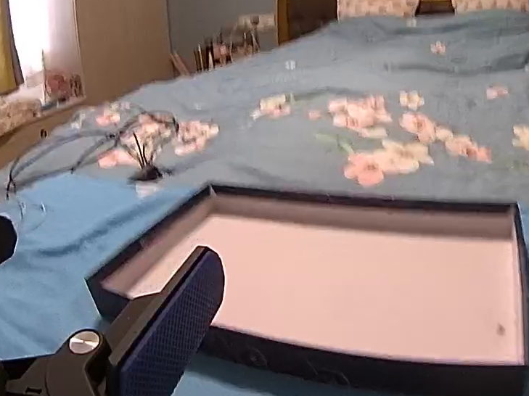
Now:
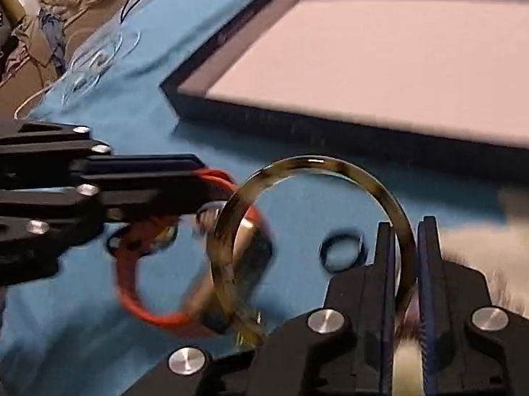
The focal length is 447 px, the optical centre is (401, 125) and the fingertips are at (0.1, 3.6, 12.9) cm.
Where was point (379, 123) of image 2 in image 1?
[314, 345]
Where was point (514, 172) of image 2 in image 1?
[441, 385]
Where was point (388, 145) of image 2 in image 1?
[325, 365]
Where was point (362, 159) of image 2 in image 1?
[299, 376]
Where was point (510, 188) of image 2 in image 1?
out of view
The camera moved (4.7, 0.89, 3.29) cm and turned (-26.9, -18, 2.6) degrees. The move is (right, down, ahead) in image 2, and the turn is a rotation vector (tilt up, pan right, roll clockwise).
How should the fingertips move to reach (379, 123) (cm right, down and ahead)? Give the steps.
In image 1: (314, 345)
Lens distortion: large, but it has little effect on this depth
Without the rotation = (314, 345) rotated by (26.9, 18, -2.6) degrees = (464, 118)
Parallax in x = 464 - 379 = 85 px
Pixels from centre = 464 - 401 = 63 px
Depth = (focal length * move right - pixels from centre * move ahead) / parallax = (447 * 4.7 - 63 * 3.29) / 85 = (2100.9 - 207.27) / 85 = 1893.63 / 85 = 22.3 cm
Right of the camera = (x - centre x) * depth / focal length = (379 - 401) * 22.3 / 447 = -1.1 cm
Down from the camera = (y - centre y) * depth / focal length = (123 - 125) * 22.3 / 447 = -0.1 cm
From the fingertips = (right, down, depth) - fingertips = (-1.1, -0.1, 22.3) - (0.1, 3.6, 12.9) = (-1.2, -3.7, 9.4) cm
Between the fingers? no
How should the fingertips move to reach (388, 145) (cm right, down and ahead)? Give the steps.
In image 1: (325, 365)
Lens distortion: too large to triangulate
Depth ~ 22.2 cm
Right of the camera = (x - centre x) * depth / focal length = (388 - 401) * 22.2 / 447 = -0.6 cm
Down from the camera = (y - centre y) * depth / focal length = (145 - 125) * 22.2 / 447 = 1.0 cm
From the fingertips = (right, down, depth) - fingertips = (-0.6, 1.0, 22.2) - (0.1, 3.6, 12.9) = (-0.7, -2.6, 9.3) cm
Between the fingers? no
